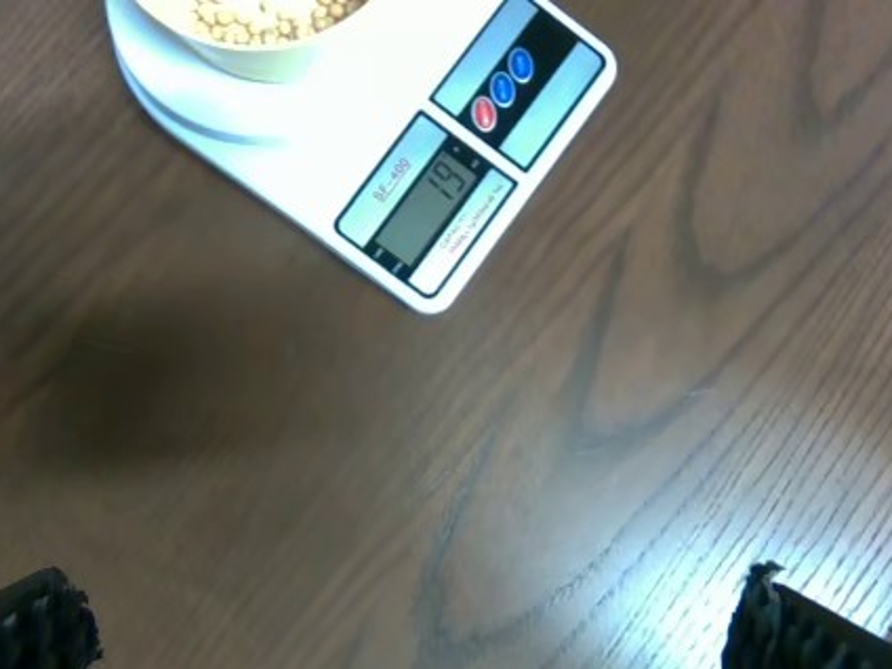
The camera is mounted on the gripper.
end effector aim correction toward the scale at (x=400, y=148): Left by 6mm / up by 30mm
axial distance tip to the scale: 248mm
